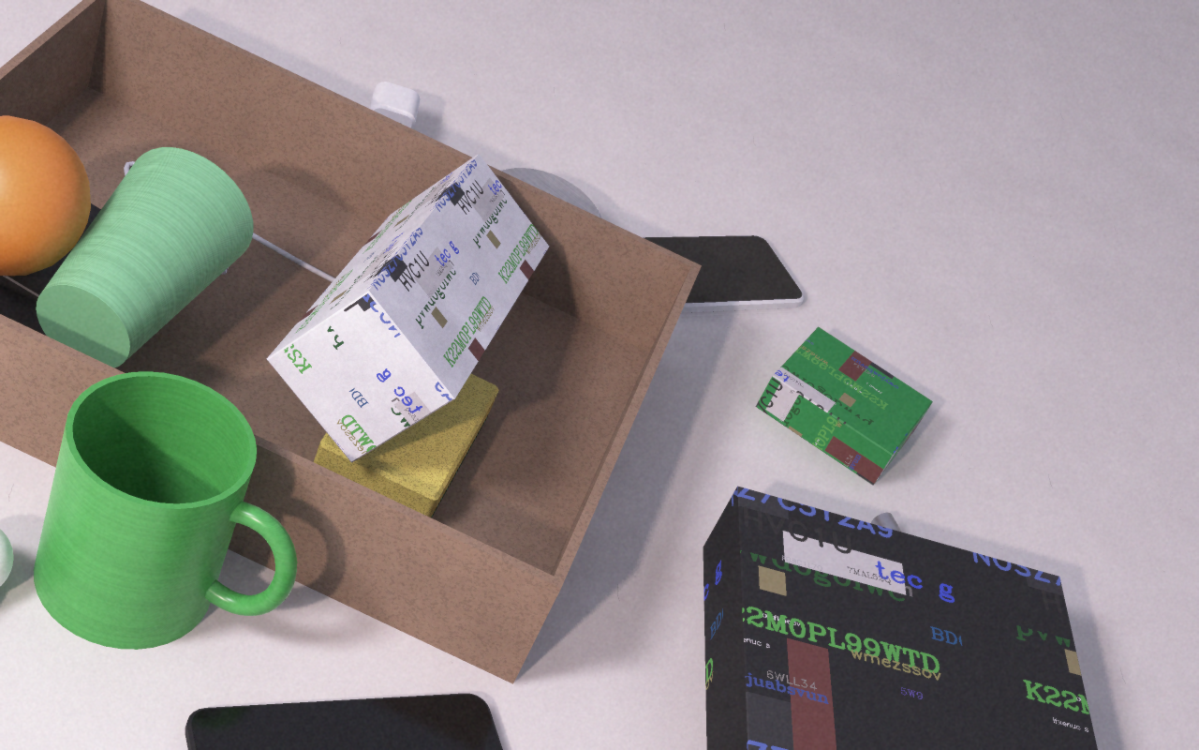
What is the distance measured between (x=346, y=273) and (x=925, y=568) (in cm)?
35.7

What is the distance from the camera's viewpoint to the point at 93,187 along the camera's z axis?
3.568 feet

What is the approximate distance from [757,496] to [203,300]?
33.2 centimetres

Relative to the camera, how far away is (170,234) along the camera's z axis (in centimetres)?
94.2

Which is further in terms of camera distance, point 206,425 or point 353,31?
point 353,31

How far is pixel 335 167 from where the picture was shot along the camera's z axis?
3.737ft

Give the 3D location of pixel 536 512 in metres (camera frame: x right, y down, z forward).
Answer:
(-0.035, 0.076, 1.016)

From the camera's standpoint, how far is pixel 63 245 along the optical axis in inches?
36.30

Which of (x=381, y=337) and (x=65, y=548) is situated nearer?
(x=65, y=548)

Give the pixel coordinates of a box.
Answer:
[844,404]

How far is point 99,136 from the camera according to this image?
1.124 meters

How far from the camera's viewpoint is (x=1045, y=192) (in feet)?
4.887

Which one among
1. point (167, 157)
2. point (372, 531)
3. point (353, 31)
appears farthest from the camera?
point (353, 31)

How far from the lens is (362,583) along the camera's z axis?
0.913 meters

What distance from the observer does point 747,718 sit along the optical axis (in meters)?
0.890

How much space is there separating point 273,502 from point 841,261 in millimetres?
549

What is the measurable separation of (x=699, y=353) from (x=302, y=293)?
258 mm

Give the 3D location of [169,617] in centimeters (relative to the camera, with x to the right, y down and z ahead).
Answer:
(-20.0, 11.2, 85.5)
